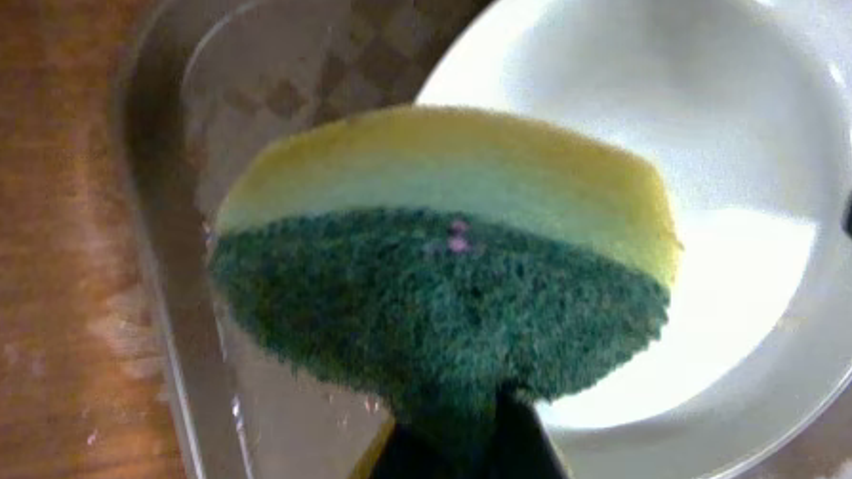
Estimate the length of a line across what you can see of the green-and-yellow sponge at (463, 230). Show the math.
Real size ≈ 4.0 cm
Opposite edges: (367, 389), (530, 120)
Size in pixels = √((530 - 367)² + (389 - 120)²) = 315 px
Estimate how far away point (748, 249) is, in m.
0.228
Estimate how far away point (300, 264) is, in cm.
6.8
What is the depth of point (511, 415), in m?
0.077
